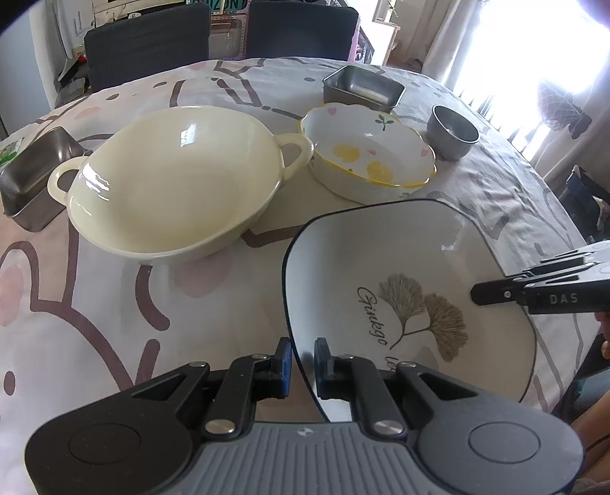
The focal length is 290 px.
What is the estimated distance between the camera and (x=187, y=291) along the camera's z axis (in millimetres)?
202

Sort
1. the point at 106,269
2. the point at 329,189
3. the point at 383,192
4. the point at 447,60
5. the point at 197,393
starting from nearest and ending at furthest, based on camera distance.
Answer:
1. the point at 197,393
2. the point at 106,269
3. the point at 383,192
4. the point at 329,189
5. the point at 447,60

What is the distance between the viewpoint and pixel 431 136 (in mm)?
356

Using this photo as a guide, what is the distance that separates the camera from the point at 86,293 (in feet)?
0.599

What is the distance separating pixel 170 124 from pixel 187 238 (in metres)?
0.117

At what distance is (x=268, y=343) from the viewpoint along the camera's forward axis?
194 mm

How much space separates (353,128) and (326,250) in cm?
21.2

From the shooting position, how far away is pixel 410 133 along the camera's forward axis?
294mm

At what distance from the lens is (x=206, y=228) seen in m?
0.230

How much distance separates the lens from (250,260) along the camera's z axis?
22.3 centimetres

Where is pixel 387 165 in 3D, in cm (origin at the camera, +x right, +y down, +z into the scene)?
(9.8, -13.5, 30.9)

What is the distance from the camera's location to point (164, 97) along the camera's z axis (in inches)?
13.12

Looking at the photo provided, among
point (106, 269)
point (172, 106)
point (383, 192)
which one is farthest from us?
point (172, 106)

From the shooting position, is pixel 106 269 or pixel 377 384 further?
pixel 106 269

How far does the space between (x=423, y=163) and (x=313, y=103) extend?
0.197 meters

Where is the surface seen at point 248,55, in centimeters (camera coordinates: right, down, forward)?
(-20.2, -81.0, 78.3)

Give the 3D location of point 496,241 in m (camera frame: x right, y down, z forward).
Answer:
(0.237, -0.045, 0.290)

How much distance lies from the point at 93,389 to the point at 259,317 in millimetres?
138

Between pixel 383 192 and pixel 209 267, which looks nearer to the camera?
pixel 209 267

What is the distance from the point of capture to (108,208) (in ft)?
0.633

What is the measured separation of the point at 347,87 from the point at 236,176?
31.1cm

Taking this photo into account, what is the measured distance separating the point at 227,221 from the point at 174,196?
0.197 feet

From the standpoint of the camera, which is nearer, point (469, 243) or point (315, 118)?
point (469, 243)
